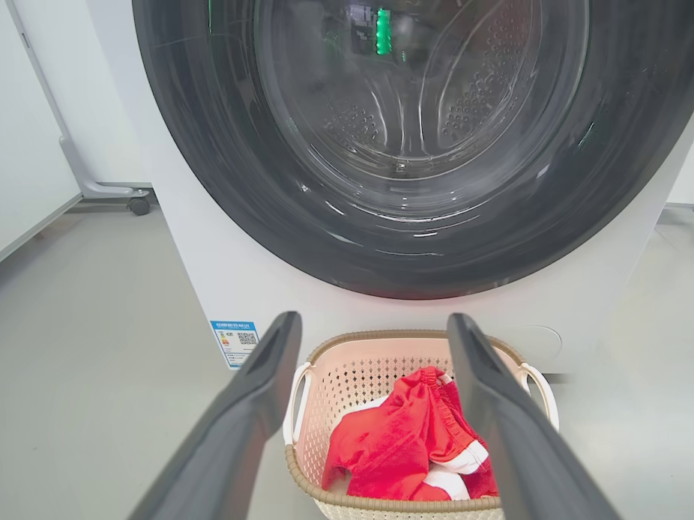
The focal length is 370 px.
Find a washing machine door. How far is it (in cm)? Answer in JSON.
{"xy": [426, 262], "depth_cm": 41.0}
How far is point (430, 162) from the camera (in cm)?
41.3
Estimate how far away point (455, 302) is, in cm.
49.3
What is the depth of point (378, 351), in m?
0.510
